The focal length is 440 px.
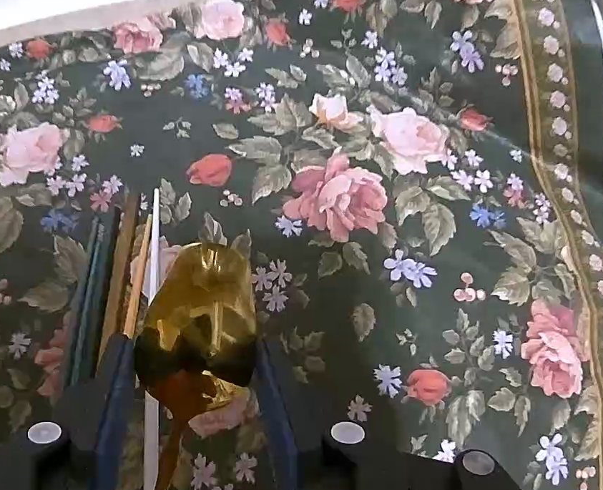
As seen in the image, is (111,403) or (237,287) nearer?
(111,403)

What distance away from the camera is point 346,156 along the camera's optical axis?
10.65 inches

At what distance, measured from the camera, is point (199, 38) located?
0.313m

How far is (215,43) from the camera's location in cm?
30.8

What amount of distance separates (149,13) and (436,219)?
265 mm

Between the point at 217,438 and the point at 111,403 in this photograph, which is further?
the point at 217,438

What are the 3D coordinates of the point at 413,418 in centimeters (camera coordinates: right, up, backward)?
(5.6, -8.0, -19.3)

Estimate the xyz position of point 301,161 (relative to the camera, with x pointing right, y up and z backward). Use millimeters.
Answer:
(1, 51, -269)

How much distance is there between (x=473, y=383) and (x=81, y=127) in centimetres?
28.9

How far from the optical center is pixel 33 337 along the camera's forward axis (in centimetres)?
20.1

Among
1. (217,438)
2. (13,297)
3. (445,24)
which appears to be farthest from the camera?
(445,24)

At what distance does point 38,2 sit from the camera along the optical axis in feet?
0.918

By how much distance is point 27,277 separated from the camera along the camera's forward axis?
0.216 metres

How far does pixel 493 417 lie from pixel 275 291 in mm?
133

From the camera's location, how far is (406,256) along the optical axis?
0.237 metres

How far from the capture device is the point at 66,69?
0.294 meters

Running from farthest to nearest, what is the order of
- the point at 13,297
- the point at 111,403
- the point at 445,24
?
the point at 445,24
the point at 13,297
the point at 111,403

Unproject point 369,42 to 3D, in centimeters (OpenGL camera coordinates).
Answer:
(5.6, 14.5, -29.8)

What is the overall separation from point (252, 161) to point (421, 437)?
18.2 cm

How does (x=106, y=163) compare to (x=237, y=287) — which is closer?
(x=237, y=287)

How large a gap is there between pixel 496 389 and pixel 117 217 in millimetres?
231

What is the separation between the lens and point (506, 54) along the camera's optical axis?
0.253m

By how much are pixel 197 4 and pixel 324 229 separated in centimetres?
20.9
